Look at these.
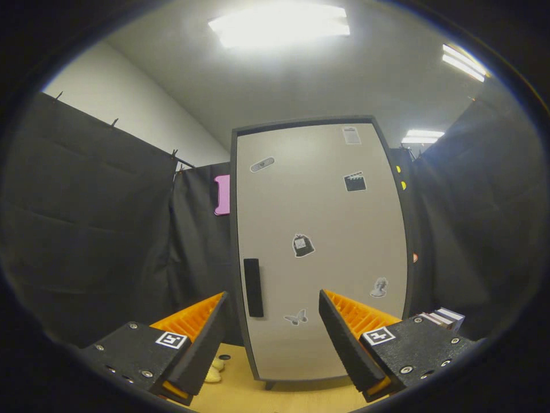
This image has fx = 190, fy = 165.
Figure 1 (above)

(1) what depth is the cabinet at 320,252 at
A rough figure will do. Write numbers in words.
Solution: three hundred thirty-four millimetres
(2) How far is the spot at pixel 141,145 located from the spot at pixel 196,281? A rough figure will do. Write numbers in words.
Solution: one thousand one hundred sixty-four millimetres
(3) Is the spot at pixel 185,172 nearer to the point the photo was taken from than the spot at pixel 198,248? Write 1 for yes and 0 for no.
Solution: 0
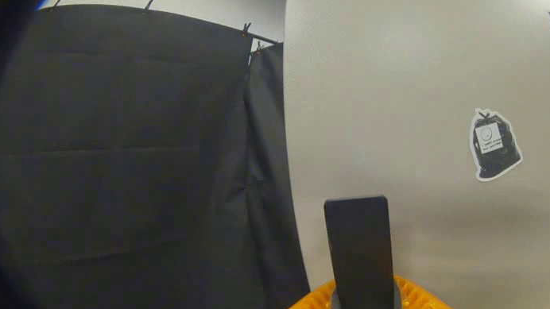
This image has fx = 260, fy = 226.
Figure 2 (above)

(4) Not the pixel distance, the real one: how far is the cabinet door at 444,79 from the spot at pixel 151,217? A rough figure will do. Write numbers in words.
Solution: one thousand twenty-nine millimetres
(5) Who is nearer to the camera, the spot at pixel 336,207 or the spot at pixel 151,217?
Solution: the spot at pixel 336,207
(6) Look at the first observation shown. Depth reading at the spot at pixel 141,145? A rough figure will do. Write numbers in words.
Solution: one thousand thirty-two millimetres
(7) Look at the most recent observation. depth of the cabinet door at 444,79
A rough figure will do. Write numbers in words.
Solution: one hundred thirty-nine millimetres
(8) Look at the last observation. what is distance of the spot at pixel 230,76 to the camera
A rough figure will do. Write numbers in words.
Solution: one thousand two hundred fifty-five millimetres
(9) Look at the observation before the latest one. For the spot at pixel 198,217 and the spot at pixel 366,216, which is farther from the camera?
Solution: the spot at pixel 198,217
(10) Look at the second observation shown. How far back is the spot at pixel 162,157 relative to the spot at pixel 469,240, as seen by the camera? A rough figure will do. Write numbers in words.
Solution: eight hundred fifty-four millimetres
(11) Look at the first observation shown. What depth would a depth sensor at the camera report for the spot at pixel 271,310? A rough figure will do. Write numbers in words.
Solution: three hundred eleven millimetres
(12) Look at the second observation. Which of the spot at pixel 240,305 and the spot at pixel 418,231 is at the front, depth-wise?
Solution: the spot at pixel 418,231
